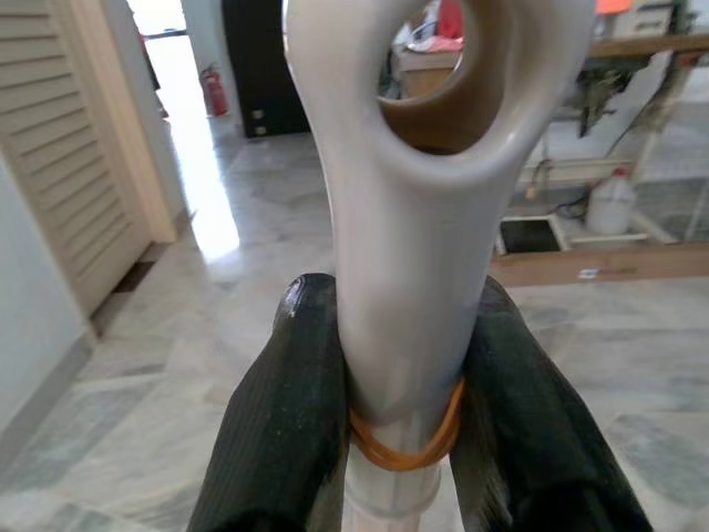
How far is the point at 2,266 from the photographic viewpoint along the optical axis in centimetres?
101.5

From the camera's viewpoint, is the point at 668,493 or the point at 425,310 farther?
the point at 668,493

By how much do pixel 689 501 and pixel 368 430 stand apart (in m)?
1.095

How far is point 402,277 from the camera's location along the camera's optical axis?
58mm

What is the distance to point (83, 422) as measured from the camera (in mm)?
1092

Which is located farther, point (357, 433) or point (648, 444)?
point (648, 444)

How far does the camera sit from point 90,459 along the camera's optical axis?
100.7 centimetres

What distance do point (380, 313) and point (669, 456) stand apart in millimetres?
1145

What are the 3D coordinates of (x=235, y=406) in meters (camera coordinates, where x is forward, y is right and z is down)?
(0.062, -0.017, 0.020)

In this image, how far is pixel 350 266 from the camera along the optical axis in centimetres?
6.1

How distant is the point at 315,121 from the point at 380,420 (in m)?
0.047

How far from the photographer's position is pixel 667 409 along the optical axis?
3.327 feet

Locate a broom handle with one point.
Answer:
(413, 200)

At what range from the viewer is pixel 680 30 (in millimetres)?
1291

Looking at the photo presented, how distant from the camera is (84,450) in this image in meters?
1.024

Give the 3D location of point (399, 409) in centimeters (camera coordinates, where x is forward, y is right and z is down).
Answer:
(7.1, 0.6, 2.3)

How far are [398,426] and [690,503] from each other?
109.2 centimetres
